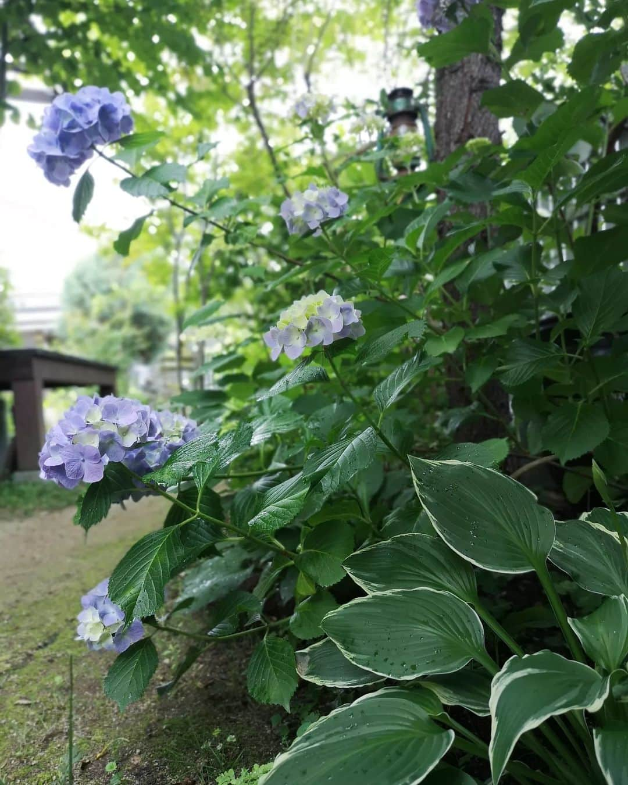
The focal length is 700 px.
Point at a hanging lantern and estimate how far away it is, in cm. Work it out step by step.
Location: (406, 129)
Opposite edges: (403, 87), (406, 174)
Size in the image = √((406 - 403)² + (174 - 87)²) = 87 px
True size ≈ 22.4 cm
Distance from the camera = focal length · true size / size in the image = 700 · 22.4 / 87 = 180.2 cm
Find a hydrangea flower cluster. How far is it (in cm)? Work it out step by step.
Location: (110, 439)
Opposite edges: (39, 455), (195, 423)
Size in the image = √((195 - 39)² + (455 - 423)²) = 159 px
True size ≈ 19.8 cm
Distance from the camera = focal length · true size / size in the image = 700 · 19.8 / 159 = 87.2 cm
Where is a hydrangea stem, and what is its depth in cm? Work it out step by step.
Location: (215, 520)
Opposite edges: (127, 470), (295, 556)
Size in the image = √((295 - 127)² + (556 - 470)²) = 189 px
True size ≈ 24.4 cm
Distance from the camera = focal length · true size / size in the image = 700 · 24.4 / 189 = 90.4 cm
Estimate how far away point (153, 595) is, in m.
0.83
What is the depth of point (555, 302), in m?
1.16
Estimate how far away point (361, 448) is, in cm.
86.1
